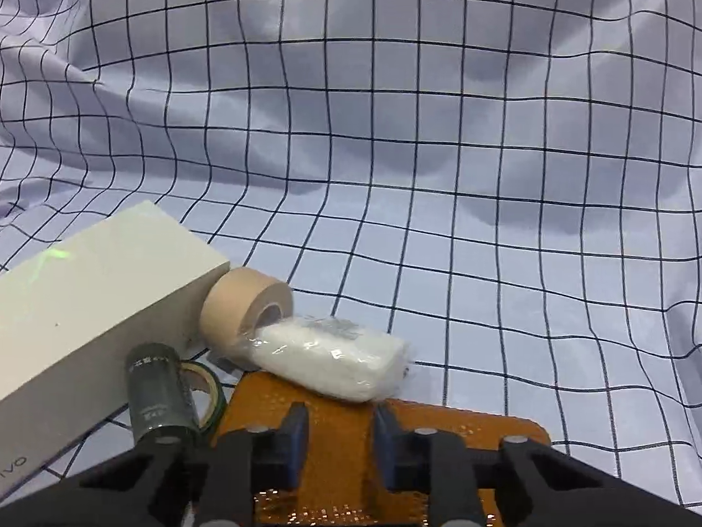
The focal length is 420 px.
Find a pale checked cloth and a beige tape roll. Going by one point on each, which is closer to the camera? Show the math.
Pale checked cloth: pixel (470, 195), depth: about 30.7 cm
Beige tape roll: pixel (243, 315), depth: about 18.5 cm
Comparison: 18.5 < 30.7
Closer: beige tape roll
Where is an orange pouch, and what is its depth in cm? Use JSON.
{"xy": [443, 417], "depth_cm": 17.9}
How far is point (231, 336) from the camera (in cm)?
18.5
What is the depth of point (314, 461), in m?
0.16
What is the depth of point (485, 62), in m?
0.26
